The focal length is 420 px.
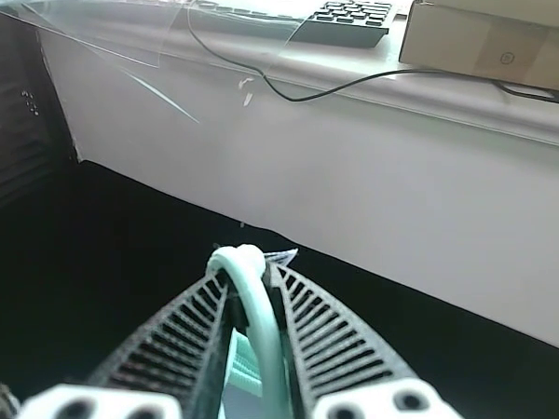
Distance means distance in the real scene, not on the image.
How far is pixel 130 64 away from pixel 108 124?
146 millimetres

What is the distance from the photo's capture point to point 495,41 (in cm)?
32.9

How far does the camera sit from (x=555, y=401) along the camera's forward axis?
41.8 centimetres

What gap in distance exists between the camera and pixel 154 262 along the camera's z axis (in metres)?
0.58

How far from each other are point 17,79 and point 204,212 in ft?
1.24

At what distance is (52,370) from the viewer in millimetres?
454

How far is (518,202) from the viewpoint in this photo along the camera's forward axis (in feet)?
1.33

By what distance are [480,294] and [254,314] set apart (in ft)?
1.46

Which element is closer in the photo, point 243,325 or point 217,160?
point 243,325

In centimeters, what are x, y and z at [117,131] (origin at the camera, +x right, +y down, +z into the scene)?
(-26.3, -12.7, 69.2)

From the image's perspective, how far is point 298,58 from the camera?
41.5cm

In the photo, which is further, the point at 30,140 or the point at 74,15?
the point at 30,140

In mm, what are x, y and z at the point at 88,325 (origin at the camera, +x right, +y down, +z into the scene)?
(-222, 135, 498)

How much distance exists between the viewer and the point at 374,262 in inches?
21.44

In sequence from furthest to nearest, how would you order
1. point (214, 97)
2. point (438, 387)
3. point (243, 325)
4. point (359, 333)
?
point (214, 97), point (438, 387), point (243, 325), point (359, 333)

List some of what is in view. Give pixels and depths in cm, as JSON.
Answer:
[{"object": "pale wall", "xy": [352, 178], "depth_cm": 49.2}]

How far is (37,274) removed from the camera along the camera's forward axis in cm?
56.5

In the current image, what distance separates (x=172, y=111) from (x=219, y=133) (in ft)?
0.27
